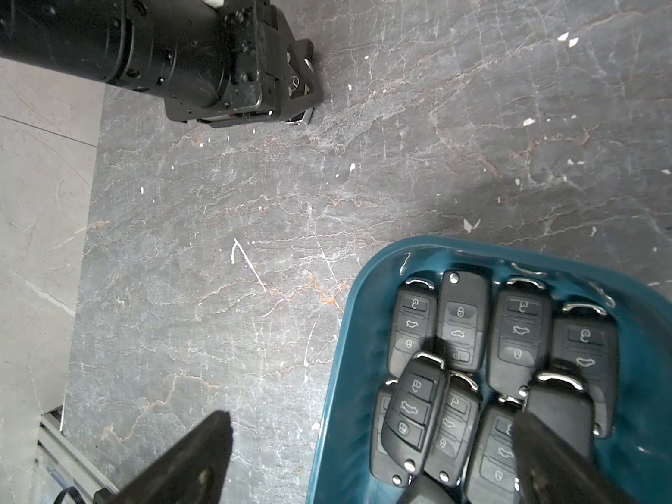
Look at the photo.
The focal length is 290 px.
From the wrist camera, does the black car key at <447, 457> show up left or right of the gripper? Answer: right
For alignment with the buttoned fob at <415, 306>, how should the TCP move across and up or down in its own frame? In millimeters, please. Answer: 26 mm right, then 31 mm down
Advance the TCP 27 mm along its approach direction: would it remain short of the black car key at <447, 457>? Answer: yep
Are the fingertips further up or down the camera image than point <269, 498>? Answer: up
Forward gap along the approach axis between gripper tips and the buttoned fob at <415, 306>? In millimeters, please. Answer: about 107 mm
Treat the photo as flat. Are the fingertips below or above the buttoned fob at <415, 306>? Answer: below
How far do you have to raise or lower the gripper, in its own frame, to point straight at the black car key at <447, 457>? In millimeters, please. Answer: 107 mm down
